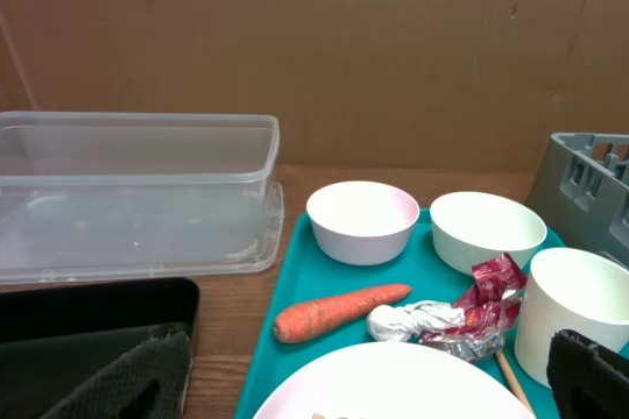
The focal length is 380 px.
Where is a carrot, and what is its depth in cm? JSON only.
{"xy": [308, 319], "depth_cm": 28.9}
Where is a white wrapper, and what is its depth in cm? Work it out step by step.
Pixel: (396, 324)
Endpoints: (368, 326), (463, 316)
Size in the image = sqrt((463 - 368)^2 + (326 - 316)^2) = 96 px
Real size: about 7.7 cm
Depth = focal length * real size / size in the image = 380 * 7.7 / 96 = 30.5 cm
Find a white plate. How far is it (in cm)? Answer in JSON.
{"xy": [381, 380], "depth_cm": 26.3}
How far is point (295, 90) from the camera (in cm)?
55.8
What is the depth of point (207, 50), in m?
0.525
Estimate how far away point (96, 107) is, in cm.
55.6
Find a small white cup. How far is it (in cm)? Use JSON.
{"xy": [587, 297], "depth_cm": 28.4}
